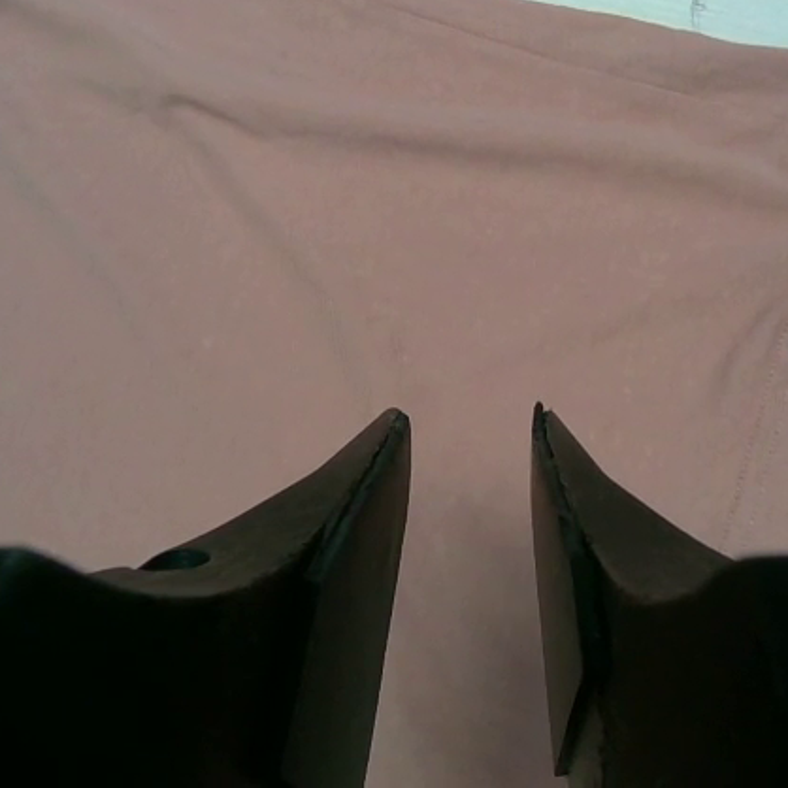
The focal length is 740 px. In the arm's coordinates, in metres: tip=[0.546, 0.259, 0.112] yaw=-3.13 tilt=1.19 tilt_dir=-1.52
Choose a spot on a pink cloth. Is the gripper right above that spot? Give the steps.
Pink cloth: at (242, 195)
Spot straight below the gripper: (511, 481)
Offset right in the image ≈ -0.098 m
Offset up in the image ≈ 0.103 m
Image right, in the arm's axes = (cos(yaw), sin(yaw)) = (cos(-3.13), sin(-3.13)) = (-1.000, -0.012)
Image up, in the arm's axes = (-sin(yaw), cos(yaw)) = (0.012, -1.000)
Move = offset right × image right + offset up × image up = -0.098 × (-1.000, -0.012) + 0.103 × (0.012, -1.000) = (0.099, -0.102) m
Goal = tip + move = (0.546, 0.259) + (0.099, -0.102) = (0.645, 0.157) m
Distance to move = √(0.099² + (-0.102)²) = 0.142 m
Lined up (within 0.02 m)? 0.142 ≥ 0.02, so no
